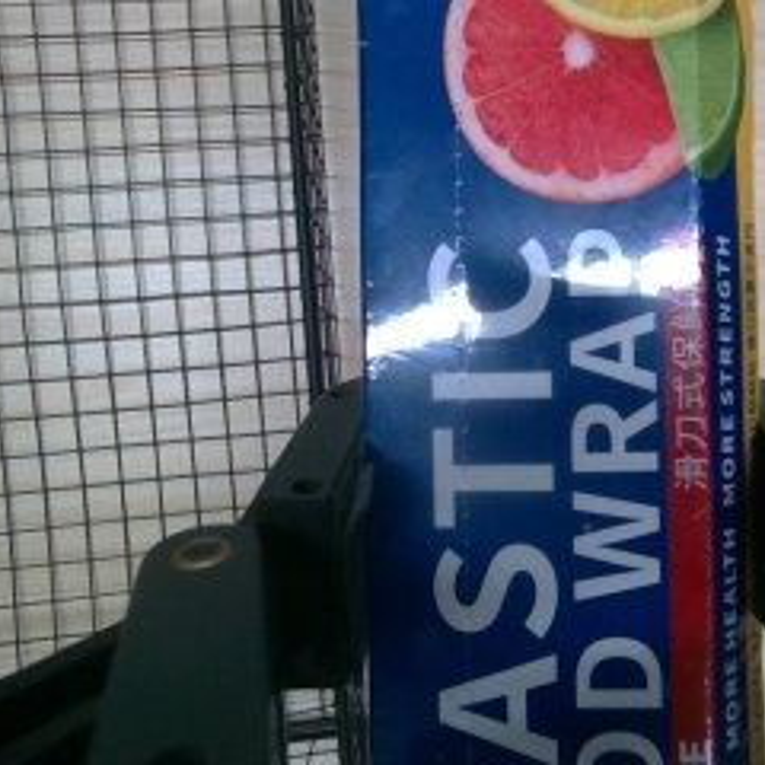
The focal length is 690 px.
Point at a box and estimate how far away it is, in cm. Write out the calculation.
Location: (559, 224)
Endpoints: (367, 384), (753, 379)
Span in the image = √((753 - 367)² + (384 - 379)²) = 386 px
Physical span ≈ 4.2 cm
Depth = focal length × physical span / span in the image = 690 × 4.2 / 386 = 7.5 cm
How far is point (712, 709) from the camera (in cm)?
7.4
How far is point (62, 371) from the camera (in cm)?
24.0
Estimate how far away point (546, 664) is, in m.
0.073
